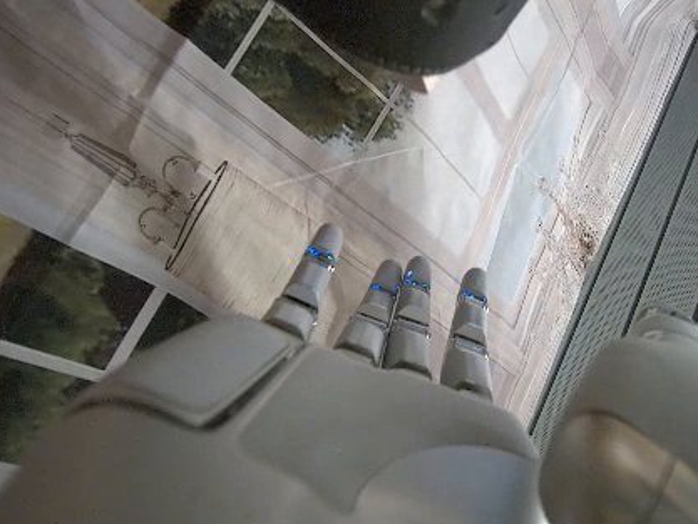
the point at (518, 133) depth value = 48.7 cm.
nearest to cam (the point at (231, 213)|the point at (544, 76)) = The point at (231, 213).
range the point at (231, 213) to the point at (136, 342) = 14.2 cm.
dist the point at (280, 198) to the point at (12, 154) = 19.4 cm.
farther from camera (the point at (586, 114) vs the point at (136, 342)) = The point at (586, 114).
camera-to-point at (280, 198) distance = 39.5 cm.
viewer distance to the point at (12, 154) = 35.9 cm.
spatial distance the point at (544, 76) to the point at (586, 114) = 12.5 cm.
